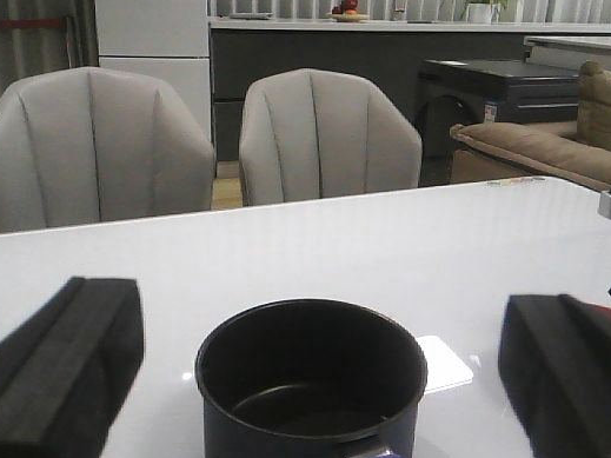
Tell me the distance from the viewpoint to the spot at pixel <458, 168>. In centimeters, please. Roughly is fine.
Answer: roughly 196 centimeters
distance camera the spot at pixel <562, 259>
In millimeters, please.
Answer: roughly 802 millimeters
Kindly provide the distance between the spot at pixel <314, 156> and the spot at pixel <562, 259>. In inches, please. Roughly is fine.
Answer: roughly 30 inches
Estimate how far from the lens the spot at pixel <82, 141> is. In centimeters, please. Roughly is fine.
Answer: roughly 128 centimeters
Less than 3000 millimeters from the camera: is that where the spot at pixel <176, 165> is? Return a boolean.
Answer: true
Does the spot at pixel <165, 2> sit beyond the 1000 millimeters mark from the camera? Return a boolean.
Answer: true
